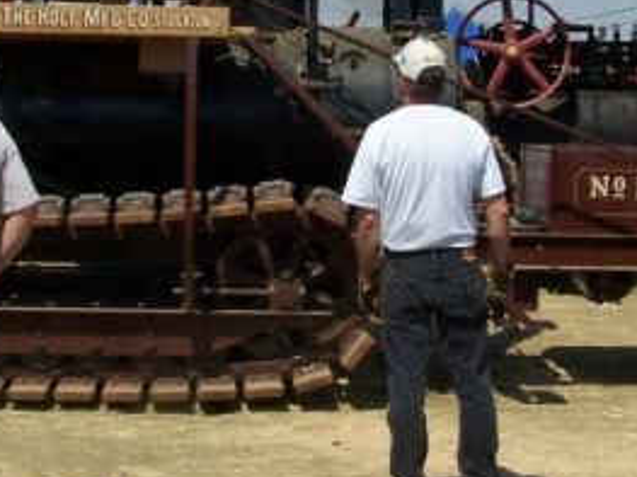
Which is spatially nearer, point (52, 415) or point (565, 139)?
point (52, 415)

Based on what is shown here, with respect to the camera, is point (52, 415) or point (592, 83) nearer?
point (52, 415)

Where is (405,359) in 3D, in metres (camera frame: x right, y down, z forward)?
(0.31, 0.42, 5.59)

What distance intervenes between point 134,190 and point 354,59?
138cm

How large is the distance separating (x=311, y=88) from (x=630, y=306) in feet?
14.0

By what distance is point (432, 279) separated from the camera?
5.57 meters

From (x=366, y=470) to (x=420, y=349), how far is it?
1.06 metres

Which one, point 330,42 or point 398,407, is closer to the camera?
point 398,407

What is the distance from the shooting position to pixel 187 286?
7.62 m

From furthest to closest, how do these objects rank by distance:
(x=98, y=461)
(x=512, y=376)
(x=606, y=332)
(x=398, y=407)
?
(x=606, y=332) > (x=512, y=376) > (x=98, y=461) > (x=398, y=407)

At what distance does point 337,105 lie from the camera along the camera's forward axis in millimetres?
8393

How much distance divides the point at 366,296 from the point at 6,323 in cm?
178

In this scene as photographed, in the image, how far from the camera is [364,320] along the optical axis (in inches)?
306

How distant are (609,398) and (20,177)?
12.5 ft

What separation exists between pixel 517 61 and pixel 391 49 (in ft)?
3.27

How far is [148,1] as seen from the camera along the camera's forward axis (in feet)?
26.6

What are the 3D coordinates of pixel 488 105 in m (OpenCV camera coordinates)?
(0.95, -0.75, 8.89)

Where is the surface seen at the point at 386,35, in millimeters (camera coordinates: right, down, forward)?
(373, -1119, 8706)

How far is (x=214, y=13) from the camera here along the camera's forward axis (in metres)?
7.55

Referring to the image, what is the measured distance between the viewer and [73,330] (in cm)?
773

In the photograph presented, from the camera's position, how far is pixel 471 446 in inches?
222

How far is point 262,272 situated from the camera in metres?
7.97

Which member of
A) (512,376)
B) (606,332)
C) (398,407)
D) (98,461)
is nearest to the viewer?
(398,407)
